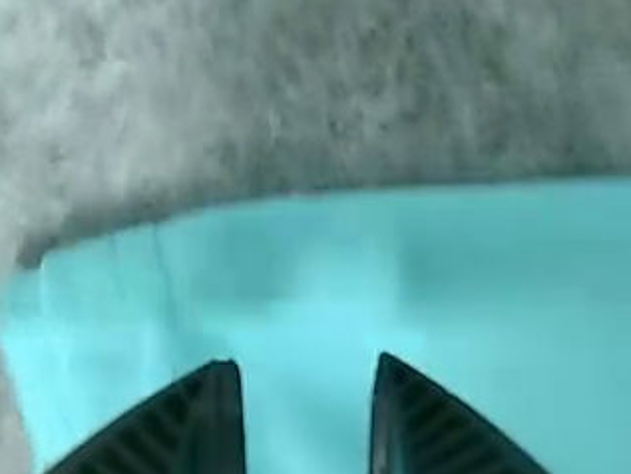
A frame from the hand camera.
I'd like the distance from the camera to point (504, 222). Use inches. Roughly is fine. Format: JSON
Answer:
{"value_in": 5}
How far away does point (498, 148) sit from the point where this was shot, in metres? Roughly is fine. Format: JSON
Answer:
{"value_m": 0.14}
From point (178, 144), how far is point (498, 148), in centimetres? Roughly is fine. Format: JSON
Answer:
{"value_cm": 5}
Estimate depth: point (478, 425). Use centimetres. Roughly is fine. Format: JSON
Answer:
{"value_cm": 11}
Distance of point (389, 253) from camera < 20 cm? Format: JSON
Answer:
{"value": true}
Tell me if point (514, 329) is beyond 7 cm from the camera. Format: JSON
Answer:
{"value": true}
